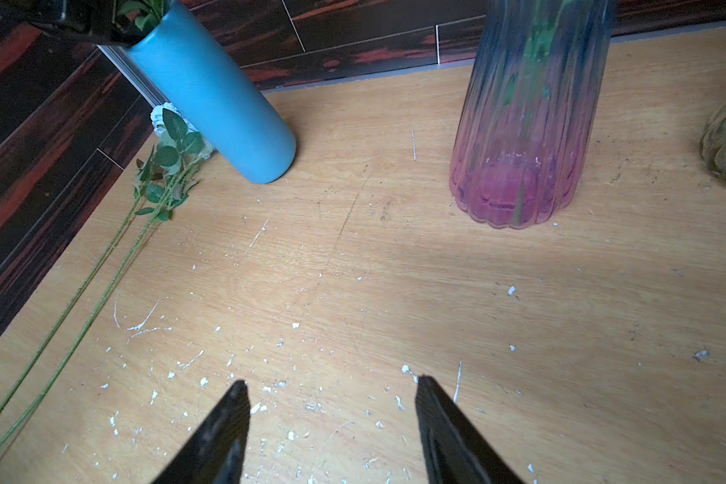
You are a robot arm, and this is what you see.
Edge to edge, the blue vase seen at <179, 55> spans 3.3 inches.
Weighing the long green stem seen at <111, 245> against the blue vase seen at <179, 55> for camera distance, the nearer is the blue vase.
